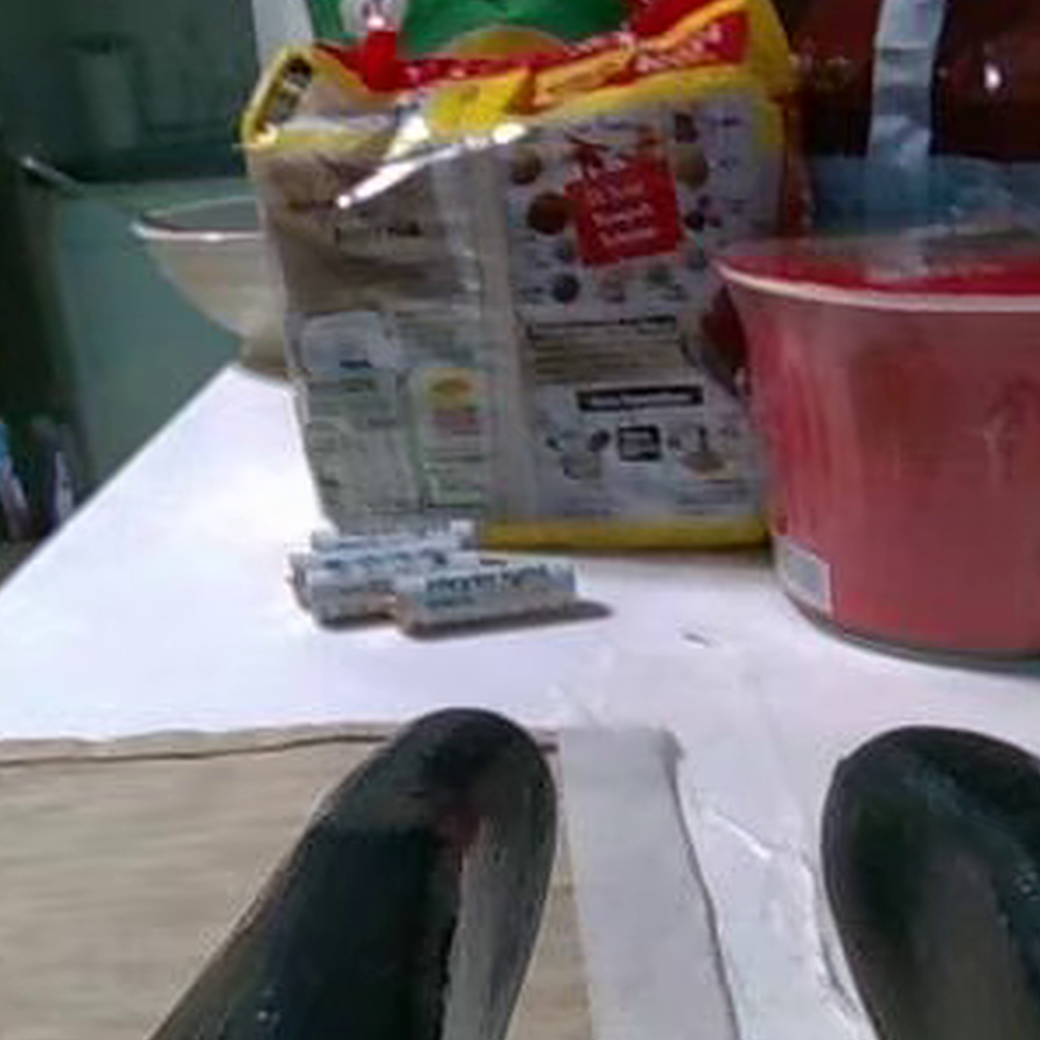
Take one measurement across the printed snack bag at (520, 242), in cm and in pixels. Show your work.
Actual span ≈ 14.2 cm
Edge pixels: (278, 257), (781, 226)
Apparent span = √((781 - 278)² + (257 - 226)²) = 504 px
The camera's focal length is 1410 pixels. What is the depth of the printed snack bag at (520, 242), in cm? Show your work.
Distance = focal length · actual span / apparent span = 1410 · 14.2 / 504 = 39.7 cm
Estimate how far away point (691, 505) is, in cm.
40.3
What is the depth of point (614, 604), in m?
0.38
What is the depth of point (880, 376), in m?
0.31
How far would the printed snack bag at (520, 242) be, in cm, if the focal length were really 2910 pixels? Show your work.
Distance = focal length · actual span / apparent span = 2910 · 14.2 / 504 = 82.0 cm
